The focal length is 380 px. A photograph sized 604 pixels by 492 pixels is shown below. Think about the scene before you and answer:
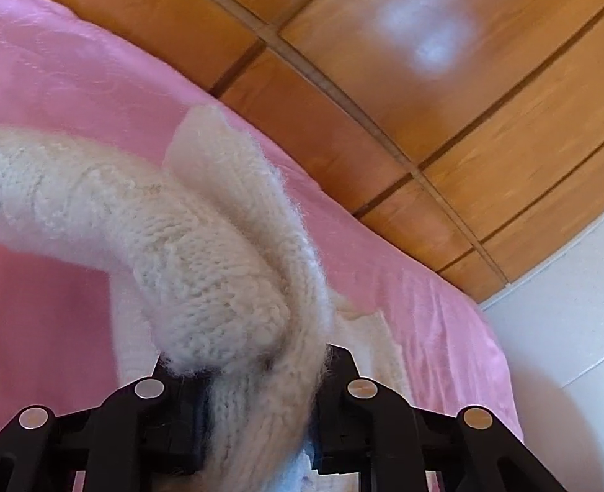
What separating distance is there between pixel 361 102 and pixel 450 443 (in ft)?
1.87

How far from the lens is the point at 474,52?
1.735ft

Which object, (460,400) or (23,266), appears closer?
(23,266)

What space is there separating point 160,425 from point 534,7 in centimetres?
72.4

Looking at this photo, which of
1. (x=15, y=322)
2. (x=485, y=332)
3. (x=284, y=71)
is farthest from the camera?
(x=485, y=332)

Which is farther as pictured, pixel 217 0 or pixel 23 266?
pixel 217 0

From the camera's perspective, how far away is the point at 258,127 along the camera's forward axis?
565 mm

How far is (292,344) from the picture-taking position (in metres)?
0.09

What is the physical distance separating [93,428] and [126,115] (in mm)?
338

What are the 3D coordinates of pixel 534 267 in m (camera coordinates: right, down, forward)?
(0.780, 0.081, 1.127)

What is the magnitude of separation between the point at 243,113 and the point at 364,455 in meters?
0.54

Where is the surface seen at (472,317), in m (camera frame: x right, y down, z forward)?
(0.451, 0.191, 0.941)

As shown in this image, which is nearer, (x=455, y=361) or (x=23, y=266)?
(x=23, y=266)

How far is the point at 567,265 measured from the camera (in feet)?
3.41

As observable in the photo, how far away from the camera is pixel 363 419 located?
7.5 centimetres

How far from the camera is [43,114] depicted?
24.4 centimetres

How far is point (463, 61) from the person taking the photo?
21.28 inches

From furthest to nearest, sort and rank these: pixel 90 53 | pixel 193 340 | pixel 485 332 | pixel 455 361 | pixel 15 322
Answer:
1. pixel 485 332
2. pixel 455 361
3. pixel 90 53
4. pixel 15 322
5. pixel 193 340

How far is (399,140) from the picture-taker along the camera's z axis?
642 mm

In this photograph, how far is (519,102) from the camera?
2.032 ft

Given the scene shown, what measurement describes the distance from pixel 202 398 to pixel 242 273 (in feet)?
0.10

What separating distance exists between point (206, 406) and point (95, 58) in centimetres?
39.6

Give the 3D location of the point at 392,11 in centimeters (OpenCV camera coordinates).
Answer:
(13.5, -32.3, 46.2)
